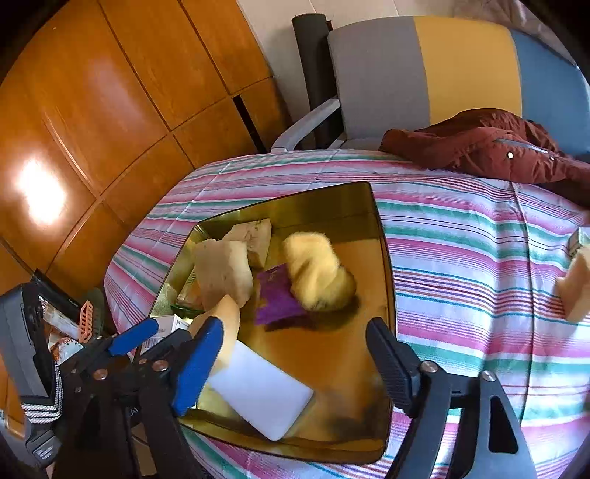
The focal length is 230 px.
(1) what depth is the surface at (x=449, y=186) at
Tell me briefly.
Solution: Roughly 26.2 cm.
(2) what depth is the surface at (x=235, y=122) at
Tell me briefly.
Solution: Roughly 96.4 cm.
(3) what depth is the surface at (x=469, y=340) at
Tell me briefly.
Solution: Roughly 15.1 cm.
